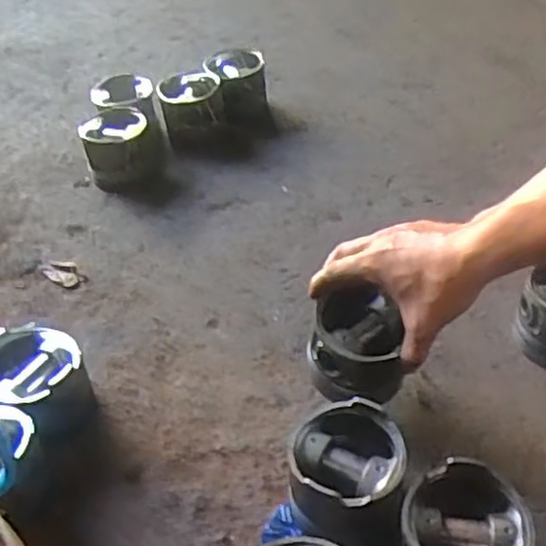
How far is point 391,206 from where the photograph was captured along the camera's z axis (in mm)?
940

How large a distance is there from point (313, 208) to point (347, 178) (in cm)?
7.8

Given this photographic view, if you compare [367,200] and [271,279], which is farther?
[367,200]

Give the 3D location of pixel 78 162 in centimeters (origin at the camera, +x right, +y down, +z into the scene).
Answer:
(-28.7, -16.4, 105.5)

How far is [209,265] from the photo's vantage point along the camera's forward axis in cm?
87.0

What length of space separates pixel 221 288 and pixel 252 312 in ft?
0.183

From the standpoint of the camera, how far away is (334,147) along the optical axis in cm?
106.9

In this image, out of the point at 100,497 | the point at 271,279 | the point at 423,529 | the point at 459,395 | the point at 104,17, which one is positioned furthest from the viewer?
the point at 104,17

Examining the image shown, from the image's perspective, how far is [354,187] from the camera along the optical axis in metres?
0.972

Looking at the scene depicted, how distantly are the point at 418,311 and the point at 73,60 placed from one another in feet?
3.236

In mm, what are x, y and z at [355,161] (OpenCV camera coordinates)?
(118, -160, 1027)

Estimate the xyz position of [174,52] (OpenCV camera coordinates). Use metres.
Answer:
(-0.182, -0.409, 1.332)

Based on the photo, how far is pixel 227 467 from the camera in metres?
0.660

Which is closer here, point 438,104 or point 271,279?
point 271,279

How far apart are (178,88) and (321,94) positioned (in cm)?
25.6

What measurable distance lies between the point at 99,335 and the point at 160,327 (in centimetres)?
6.9

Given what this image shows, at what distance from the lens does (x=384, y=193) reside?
95.9cm

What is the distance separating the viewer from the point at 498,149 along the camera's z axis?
40.20 inches

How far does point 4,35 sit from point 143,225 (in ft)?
2.388

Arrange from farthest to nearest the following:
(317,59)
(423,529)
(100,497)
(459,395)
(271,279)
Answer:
(317,59), (271,279), (459,395), (100,497), (423,529)

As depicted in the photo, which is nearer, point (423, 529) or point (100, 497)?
point (423, 529)

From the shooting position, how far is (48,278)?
0.874 meters

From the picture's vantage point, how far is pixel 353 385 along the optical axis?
63.4 cm
